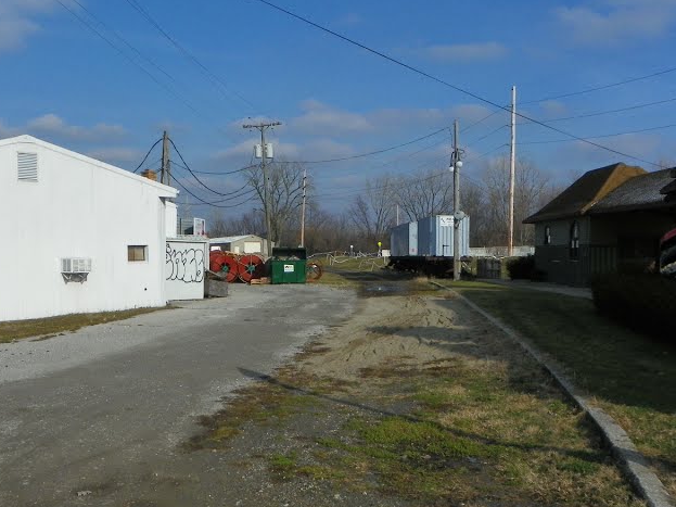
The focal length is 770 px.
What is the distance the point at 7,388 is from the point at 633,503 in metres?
8.12

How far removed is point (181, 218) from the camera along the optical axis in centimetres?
4514

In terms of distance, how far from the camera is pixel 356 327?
1862 cm

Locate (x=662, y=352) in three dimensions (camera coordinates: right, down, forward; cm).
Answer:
(516, 158, 1262)

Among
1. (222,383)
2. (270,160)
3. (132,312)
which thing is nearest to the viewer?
(222,383)

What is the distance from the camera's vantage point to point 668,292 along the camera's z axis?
13.4m

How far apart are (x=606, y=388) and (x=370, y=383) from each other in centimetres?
306

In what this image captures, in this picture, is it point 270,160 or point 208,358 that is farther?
point 270,160

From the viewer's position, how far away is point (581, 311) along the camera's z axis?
792 inches

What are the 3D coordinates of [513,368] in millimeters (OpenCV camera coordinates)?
(2576, 1692, 11518)

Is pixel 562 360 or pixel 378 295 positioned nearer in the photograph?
pixel 562 360

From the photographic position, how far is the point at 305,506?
5.44 meters

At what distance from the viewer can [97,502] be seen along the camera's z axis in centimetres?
550

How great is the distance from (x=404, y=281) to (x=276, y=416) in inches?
1318

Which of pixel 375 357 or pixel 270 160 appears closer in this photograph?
pixel 375 357

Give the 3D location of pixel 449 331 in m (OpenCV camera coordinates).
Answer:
(2.37, 1.66, 16.60)

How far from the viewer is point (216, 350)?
14298 millimetres

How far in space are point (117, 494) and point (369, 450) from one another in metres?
2.32

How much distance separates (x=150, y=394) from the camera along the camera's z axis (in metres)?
9.77

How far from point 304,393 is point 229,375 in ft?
6.25

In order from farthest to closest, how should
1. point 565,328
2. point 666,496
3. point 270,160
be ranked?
point 270,160 → point 565,328 → point 666,496

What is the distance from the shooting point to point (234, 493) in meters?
5.71

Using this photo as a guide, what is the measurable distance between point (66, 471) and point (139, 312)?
53.9ft
